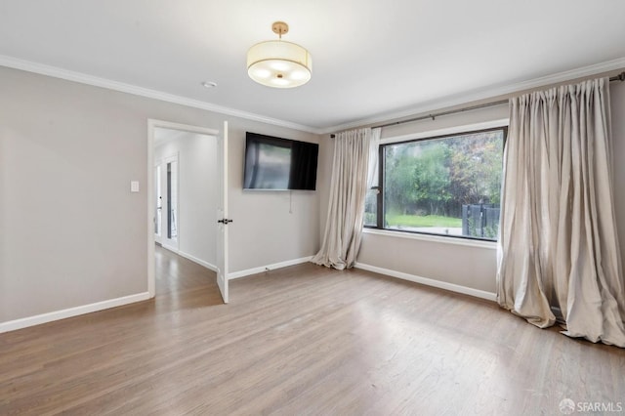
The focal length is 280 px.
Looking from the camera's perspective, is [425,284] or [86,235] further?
[425,284]

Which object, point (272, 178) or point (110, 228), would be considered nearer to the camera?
point (110, 228)

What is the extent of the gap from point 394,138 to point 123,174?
3543 mm

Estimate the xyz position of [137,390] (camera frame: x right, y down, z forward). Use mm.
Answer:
(-1112, 1155, 1803)

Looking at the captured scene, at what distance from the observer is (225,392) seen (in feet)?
5.88

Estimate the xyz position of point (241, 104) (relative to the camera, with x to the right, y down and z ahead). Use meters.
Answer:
(-0.96, -1.40, 3.87)

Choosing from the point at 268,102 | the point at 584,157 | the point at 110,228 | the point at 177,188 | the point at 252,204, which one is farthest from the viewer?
the point at 177,188

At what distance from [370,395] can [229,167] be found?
3.35 meters

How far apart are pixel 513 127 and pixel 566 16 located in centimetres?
126

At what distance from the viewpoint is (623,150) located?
256cm

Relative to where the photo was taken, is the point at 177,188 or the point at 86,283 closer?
the point at 86,283

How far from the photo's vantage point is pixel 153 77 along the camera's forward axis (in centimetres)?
295

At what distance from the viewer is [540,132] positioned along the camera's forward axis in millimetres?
2875

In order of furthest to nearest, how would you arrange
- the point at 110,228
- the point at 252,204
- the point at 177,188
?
the point at 177,188 → the point at 252,204 → the point at 110,228

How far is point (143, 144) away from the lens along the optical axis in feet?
10.7

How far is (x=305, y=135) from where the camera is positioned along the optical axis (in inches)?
200

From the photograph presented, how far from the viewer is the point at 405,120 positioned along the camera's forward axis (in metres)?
4.05

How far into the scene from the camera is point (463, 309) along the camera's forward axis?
10.1ft

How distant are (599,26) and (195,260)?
223 inches

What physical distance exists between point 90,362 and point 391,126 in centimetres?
426

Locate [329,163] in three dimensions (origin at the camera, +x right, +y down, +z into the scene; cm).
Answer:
(31, -80, 512)

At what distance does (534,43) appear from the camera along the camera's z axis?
7.48 ft

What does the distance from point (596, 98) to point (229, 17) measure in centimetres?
320
